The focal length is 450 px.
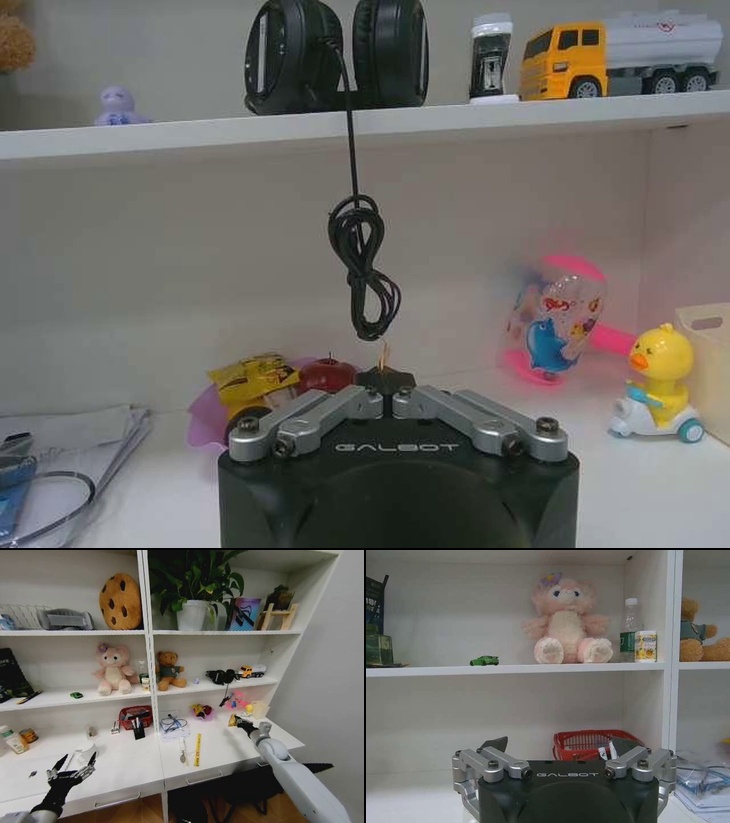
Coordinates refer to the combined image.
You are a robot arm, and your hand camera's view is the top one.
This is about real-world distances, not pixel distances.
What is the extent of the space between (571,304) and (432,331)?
0.185m

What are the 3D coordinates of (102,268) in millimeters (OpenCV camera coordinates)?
(-321, -13, 556)

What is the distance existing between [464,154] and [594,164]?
0.628ft

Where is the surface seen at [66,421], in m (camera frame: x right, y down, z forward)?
(-0.367, 0.179, 0.555)

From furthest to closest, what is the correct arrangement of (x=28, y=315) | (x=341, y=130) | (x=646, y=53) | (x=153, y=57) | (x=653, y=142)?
(x=653, y=142) → (x=28, y=315) → (x=153, y=57) → (x=646, y=53) → (x=341, y=130)

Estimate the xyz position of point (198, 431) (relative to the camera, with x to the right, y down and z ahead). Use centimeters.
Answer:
(-17.0, 16.3, 47.2)

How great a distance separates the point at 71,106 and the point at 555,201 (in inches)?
24.54

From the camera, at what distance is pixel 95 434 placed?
524mm

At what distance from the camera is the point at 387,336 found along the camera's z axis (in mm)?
630

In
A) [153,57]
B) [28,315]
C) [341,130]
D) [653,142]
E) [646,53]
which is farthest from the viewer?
[653,142]

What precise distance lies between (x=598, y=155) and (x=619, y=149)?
34 mm

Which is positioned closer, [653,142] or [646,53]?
[646,53]

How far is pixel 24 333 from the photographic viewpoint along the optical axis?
22.05 inches

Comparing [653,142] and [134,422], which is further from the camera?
[653,142]

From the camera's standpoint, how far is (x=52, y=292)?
1.818 feet

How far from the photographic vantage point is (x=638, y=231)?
649 millimetres

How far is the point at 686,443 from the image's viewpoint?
0.463 meters

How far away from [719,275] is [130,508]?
2.328 feet

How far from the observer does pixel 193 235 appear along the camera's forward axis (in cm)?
56.2

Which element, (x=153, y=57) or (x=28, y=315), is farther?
(x=28, y=315)

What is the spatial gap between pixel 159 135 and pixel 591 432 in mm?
518

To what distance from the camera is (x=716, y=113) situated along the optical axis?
1.230ft

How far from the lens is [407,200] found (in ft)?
1.939
